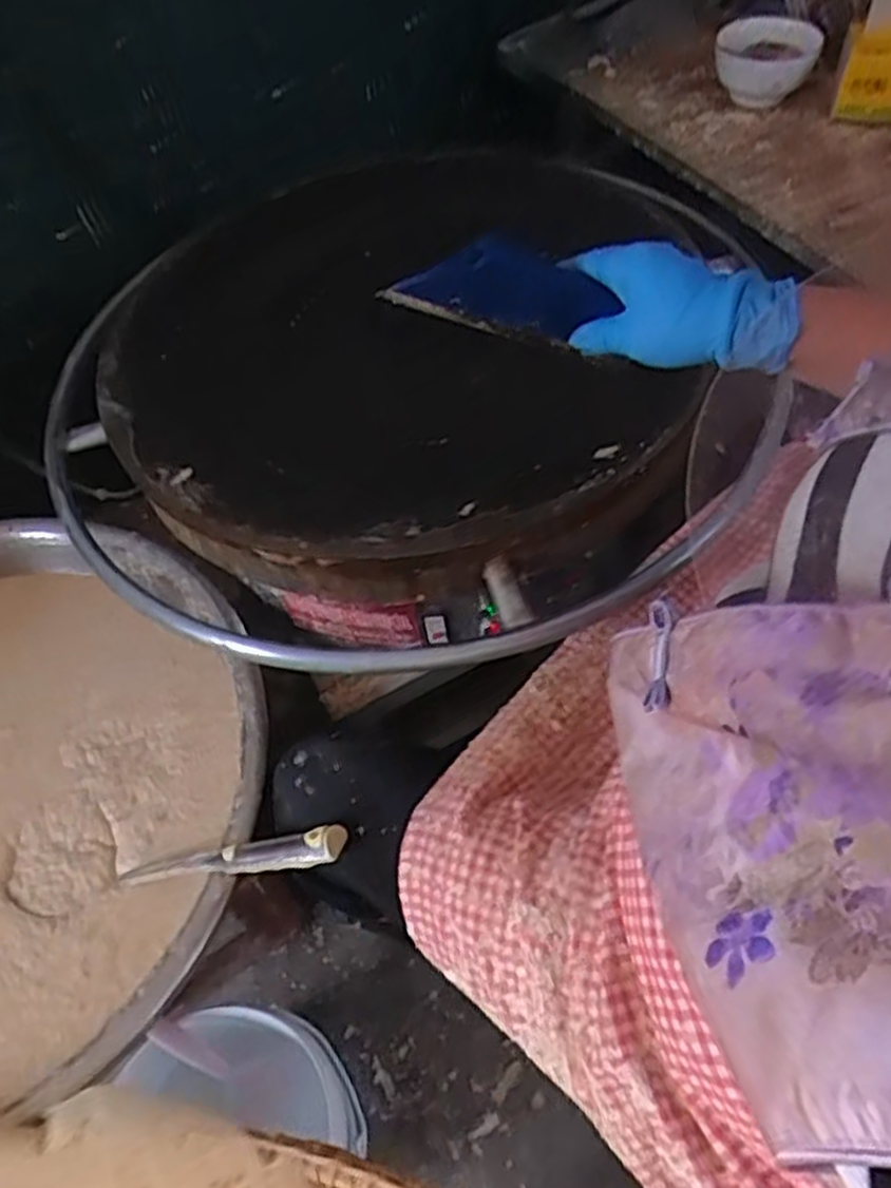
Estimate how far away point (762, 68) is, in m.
0.876
